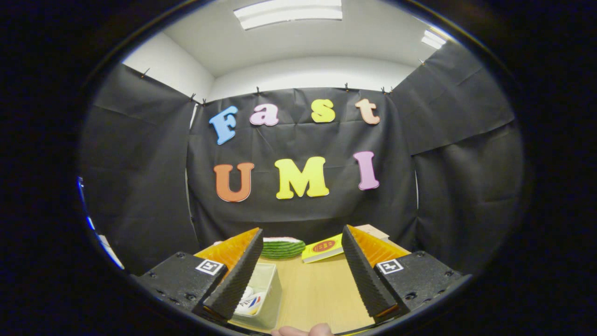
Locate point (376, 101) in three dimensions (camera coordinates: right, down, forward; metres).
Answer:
(0.658, -0.695, 1.088)

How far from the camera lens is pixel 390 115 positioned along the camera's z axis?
104.4 cm

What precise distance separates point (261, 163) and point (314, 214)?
1.720 feet

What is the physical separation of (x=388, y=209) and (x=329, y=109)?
98.2 cm

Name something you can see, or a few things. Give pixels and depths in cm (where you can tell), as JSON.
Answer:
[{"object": "wooden table", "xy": [317, 289]}, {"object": "green striped cushion", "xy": [282, 247], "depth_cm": 64.5}, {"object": "black cloth wall", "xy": [298, 214], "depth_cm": 93.0}, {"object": "yellow book", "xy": [322, 248], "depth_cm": 66.6}]

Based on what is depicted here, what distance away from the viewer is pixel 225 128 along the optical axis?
3.408 ft

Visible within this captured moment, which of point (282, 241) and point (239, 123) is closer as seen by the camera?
point (282, 241)

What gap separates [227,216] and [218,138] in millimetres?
676

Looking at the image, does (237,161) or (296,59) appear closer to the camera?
(237,161)

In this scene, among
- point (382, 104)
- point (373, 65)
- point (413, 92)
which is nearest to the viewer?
point (413, 92)

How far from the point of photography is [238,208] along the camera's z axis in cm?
91.6

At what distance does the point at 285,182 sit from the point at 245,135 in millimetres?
502

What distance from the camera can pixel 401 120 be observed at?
3.357 ft

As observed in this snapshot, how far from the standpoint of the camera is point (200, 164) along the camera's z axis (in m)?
0.931

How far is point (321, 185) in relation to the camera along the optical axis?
3.225 ft

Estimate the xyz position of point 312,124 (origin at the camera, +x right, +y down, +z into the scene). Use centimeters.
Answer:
(7.4, -38.2, 106.4)

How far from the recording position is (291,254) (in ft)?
2.128

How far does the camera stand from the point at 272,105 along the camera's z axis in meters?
1.094
